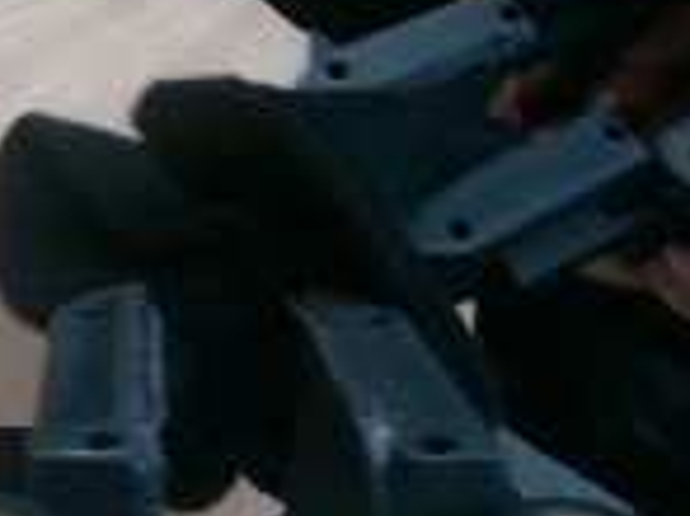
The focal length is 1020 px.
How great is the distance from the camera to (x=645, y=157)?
0.135 m

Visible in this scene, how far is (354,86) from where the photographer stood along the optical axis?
0.430 ft

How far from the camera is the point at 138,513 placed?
0.246 ft

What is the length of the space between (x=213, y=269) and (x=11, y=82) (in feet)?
0.684

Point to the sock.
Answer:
[190,204]

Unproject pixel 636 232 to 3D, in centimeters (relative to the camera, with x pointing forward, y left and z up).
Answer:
(14.3, -3.6, 0.3)

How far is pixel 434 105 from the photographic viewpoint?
139 mm

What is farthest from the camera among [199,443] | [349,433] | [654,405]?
[654,405]

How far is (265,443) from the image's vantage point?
4.32 inches

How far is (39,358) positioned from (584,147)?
0.427ft

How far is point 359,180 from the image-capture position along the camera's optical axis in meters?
0.110

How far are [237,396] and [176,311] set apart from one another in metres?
0.011

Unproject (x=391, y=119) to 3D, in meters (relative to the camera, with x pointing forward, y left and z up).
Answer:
(0.130, -0.005, 0.017)

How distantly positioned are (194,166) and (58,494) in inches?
2.16

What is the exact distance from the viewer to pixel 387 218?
0.108 metres

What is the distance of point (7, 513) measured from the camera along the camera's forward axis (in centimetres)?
6.8

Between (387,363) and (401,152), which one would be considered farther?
(401,152)

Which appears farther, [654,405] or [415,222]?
[654,405]
